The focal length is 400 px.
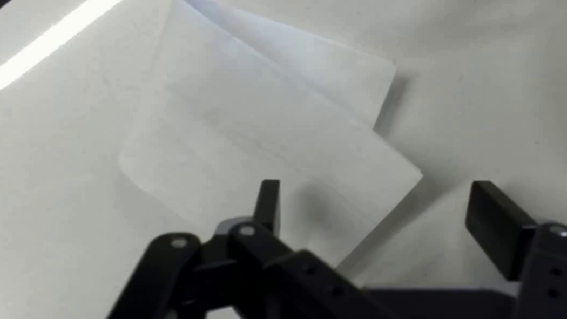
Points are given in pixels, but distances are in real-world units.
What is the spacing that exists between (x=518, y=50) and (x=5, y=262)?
0.282 m

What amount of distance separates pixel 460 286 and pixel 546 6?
0.426 feet

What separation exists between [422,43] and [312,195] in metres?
0.083

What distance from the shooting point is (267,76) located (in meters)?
0.178

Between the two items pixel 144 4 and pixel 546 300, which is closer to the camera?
pixel 546 300

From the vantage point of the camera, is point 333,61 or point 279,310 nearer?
point 279,310

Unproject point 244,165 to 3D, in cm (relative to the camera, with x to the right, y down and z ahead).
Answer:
(-1.8, 0.3, 18.6)

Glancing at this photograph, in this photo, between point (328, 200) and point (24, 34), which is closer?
point (328, 200)

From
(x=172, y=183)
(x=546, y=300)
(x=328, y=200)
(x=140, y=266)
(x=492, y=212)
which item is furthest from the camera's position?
(x=172, y=183)

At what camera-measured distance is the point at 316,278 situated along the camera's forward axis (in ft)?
0.296

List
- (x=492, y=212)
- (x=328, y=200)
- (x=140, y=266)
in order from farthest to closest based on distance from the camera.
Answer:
(x=328, y=200) > (x=492, y=212) > (x=140, y=266)

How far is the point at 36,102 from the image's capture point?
207mm

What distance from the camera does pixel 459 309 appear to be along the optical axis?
88 mm

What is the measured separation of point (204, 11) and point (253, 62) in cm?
3.4

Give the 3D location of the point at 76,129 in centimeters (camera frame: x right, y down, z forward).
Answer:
(-10.5, -1.5, 20.6)

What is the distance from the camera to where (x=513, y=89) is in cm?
16.8

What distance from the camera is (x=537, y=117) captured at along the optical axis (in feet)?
0.551

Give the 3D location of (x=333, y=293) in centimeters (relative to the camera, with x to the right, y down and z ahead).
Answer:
(1.1, 2.9, 8.6)

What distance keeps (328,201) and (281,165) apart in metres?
0.027

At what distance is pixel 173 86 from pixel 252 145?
0.153 ft

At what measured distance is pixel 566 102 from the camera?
6.50 inches

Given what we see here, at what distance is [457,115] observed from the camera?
17.3 cm

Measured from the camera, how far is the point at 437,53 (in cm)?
17.0
